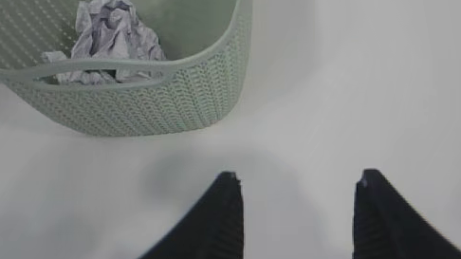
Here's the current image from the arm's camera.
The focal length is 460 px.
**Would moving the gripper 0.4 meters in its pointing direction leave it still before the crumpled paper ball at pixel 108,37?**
no

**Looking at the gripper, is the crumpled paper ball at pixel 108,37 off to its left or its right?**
left

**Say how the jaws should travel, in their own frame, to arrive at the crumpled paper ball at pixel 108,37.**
0.126 meters to the left, 0.030 meters down, 0.214 meters forward

